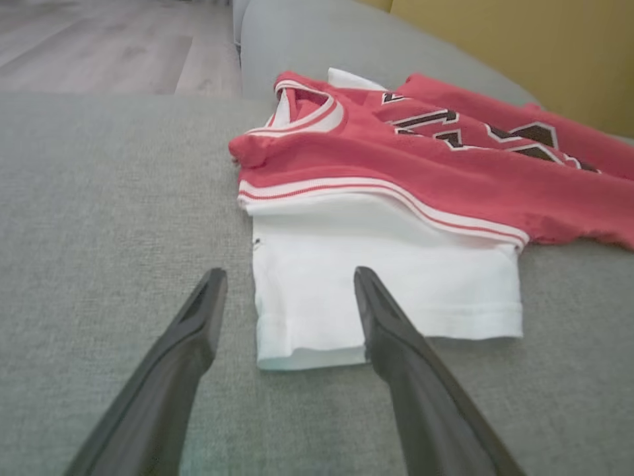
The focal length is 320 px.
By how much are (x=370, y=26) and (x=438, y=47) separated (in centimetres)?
16.4

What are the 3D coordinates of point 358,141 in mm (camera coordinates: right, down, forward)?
(24, -56, 193)

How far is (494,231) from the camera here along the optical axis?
180 mm

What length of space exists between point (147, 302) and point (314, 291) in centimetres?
7.2

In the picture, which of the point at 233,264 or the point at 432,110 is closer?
the point at 233,264

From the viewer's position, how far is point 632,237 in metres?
0.224

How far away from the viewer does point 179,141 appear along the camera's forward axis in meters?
0.231

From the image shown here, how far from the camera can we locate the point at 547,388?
0.464 ft

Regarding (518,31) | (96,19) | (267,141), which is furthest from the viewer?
(96,19)

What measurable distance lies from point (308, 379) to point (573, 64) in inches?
33.15

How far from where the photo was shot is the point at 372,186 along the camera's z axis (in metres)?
0.173

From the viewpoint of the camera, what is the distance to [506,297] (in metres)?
0.152

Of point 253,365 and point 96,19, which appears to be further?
point 96,19

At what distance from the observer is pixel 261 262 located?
5.94 inches

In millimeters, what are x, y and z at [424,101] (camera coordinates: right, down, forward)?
(91, -116, 288)

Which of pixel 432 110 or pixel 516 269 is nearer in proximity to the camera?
pixel 516 269

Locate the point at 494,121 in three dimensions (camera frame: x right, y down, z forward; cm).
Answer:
(14.4, -9.5, 27.7)

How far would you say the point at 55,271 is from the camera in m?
0.133

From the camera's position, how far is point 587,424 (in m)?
0.134

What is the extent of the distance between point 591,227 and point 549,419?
140mm

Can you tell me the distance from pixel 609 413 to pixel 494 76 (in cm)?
74.1

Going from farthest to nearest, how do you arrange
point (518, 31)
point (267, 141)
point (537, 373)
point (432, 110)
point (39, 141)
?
1. point (518, 31)
2. point (432, 110)
3. point (39, 141)
4. point (267, 141)
5. point (537, 373)

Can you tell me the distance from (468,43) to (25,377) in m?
1.156
